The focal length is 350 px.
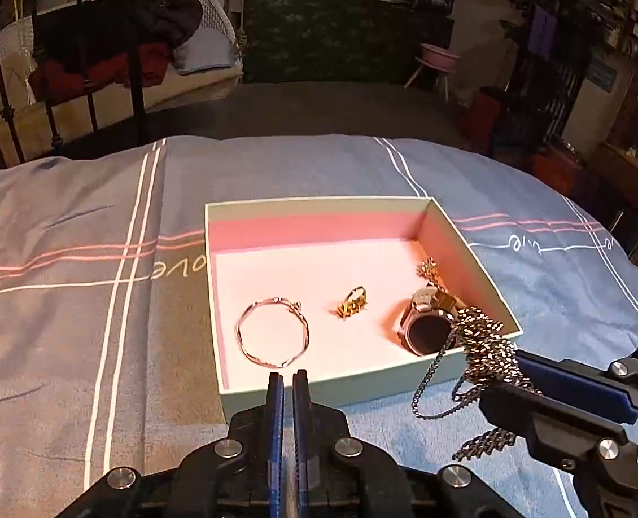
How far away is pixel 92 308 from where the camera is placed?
0.777 feet

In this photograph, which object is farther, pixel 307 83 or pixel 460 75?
pixel 460 75

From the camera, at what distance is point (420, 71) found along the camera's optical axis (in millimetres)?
2613

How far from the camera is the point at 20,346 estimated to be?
0.194 meters

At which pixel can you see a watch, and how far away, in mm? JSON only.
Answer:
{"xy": [424, 319], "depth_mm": 230}

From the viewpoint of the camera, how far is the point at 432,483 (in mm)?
66

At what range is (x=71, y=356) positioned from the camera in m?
0.203

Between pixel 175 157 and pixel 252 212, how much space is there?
0.616 ft

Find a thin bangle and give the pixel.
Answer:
[270, 333]

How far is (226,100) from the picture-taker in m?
1.939

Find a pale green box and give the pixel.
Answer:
[318,396]

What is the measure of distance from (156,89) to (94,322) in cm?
124.2

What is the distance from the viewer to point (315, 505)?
61 millimetres

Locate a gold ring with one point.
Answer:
[353,302]

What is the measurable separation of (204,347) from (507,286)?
0.283 m

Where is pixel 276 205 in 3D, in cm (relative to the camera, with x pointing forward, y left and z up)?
(26.8, 3.2, 4.2)

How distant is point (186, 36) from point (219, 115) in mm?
554

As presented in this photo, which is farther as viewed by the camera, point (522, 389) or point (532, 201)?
point (532, 201)

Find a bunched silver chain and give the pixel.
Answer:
[478, 352]

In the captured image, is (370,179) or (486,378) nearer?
(486,378)

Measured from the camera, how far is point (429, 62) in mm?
2426

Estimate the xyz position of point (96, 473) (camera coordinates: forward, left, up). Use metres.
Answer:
(0.147, 0.132, -0.127)
